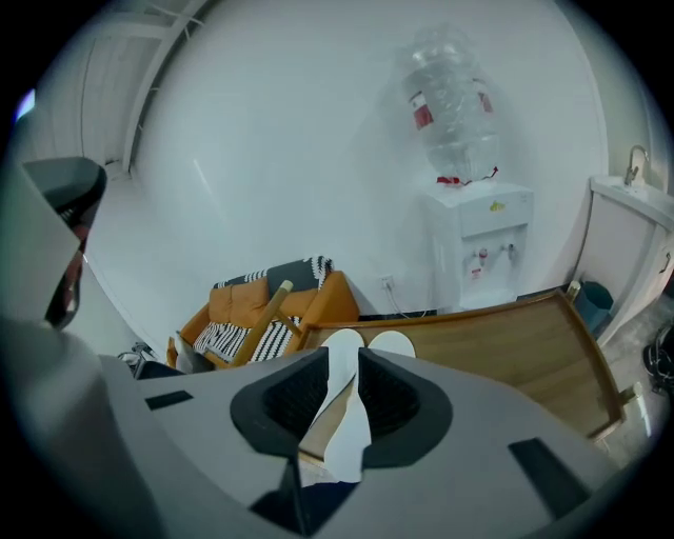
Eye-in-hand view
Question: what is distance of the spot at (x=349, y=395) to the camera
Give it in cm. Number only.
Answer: 25.6

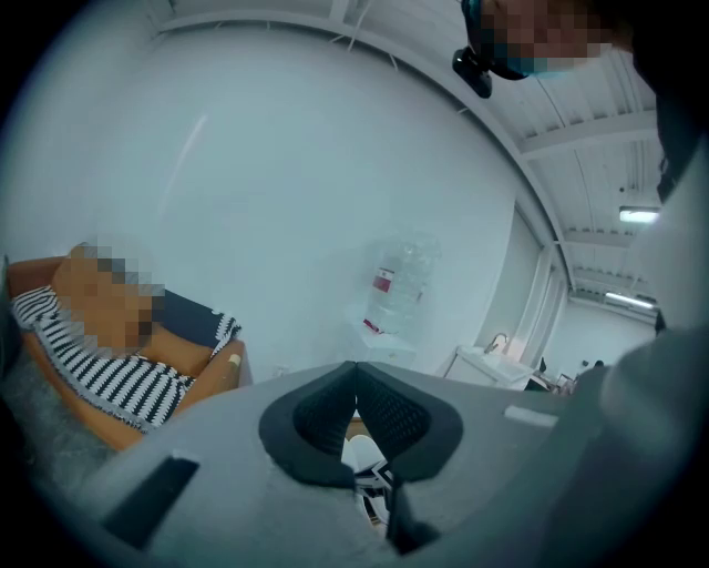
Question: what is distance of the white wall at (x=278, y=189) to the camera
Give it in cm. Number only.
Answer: 74.6

